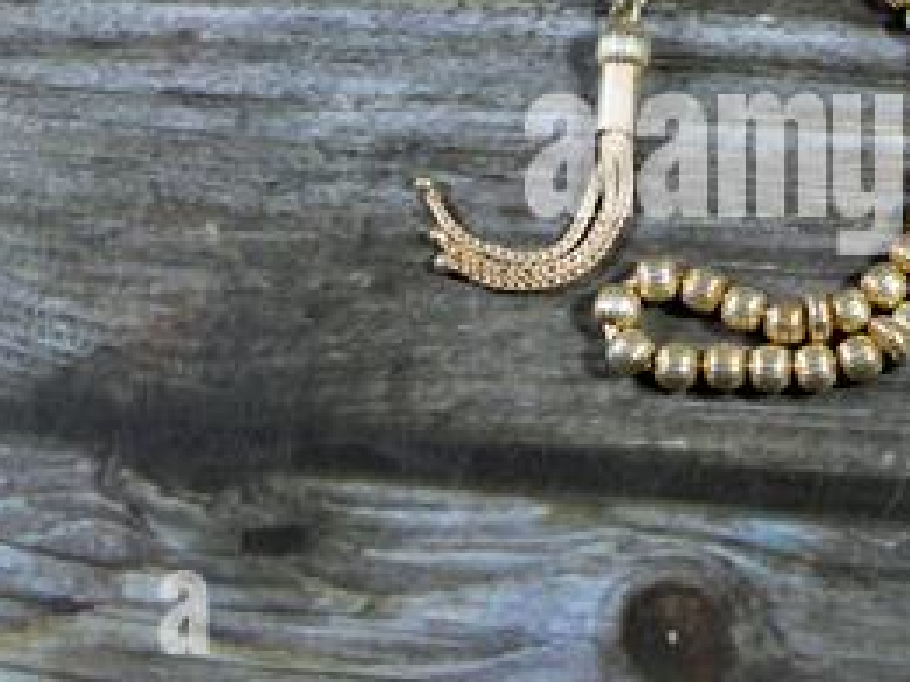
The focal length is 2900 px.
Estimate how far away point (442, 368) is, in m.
0.521
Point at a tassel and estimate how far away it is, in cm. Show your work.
Pixel: (554, 257)
Endpoints: (439, 267), (631, 197)
Span in pixels = sqrt((631 - 439)^2 + (267 - 197)^2) = 204 px
Physical span: about 3.7 cm
Depth = focal length * physical span / span in pixels = 2900 * 3.7 / 204 = 52.6 cm
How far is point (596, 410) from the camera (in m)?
0.518
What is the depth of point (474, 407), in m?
0.518
